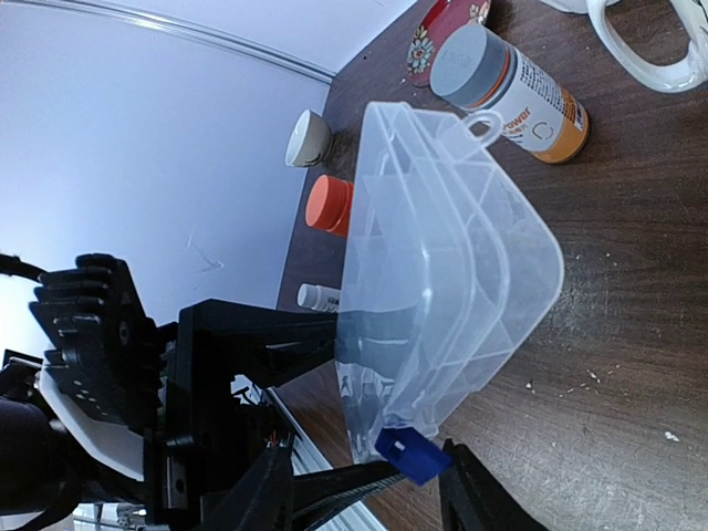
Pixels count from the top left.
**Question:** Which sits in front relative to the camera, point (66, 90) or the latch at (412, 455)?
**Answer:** The latch at (412, 455).

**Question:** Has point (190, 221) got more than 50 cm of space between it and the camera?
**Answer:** Yes.

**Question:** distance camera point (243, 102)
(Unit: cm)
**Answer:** 79 cm.

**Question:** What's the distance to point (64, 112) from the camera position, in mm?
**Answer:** 604 mm.

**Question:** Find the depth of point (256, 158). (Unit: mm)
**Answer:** 810 mm.

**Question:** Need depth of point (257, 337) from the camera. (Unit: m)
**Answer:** 0.16 m.

